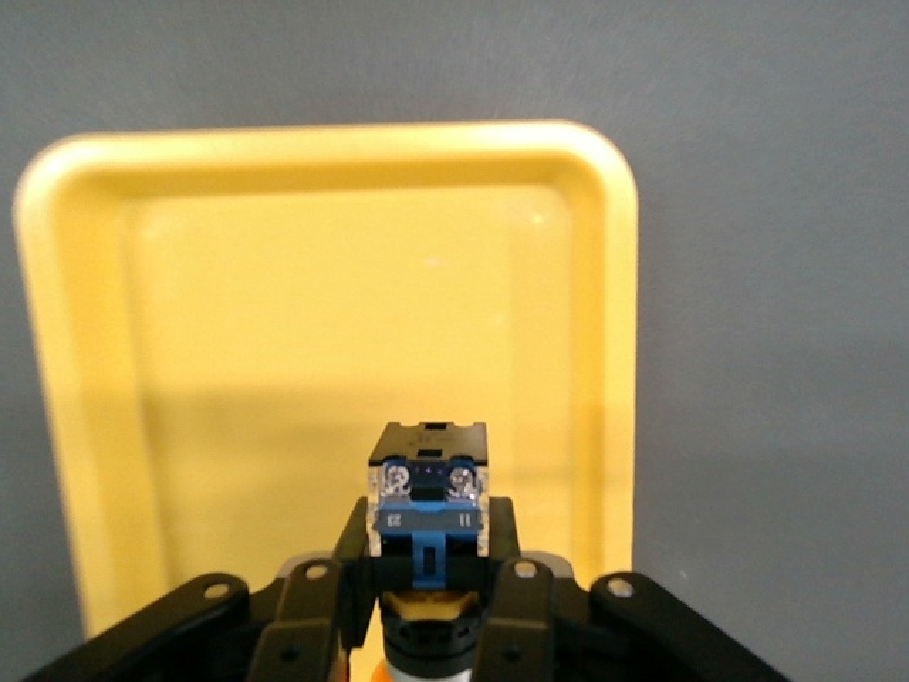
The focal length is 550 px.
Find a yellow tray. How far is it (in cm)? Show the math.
Location: (253, 297)
Opposite edges: (44, 389), (633, 323)
Size in the image = √((633 − 44)² + (389 − 323)²) = 593 px
True size ≈ 26.8 cm
Distance from the camera = focal length × true size / size in the image = 550 × 26.8 / 593 = 24.9 cm
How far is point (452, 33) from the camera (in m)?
0.256
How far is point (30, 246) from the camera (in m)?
0.232
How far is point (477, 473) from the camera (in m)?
0.129
